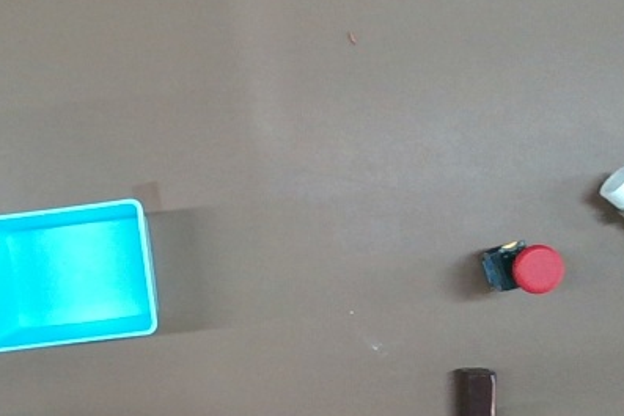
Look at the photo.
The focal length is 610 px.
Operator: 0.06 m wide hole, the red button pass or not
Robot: Yes.
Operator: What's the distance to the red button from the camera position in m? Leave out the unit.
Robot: 0.474
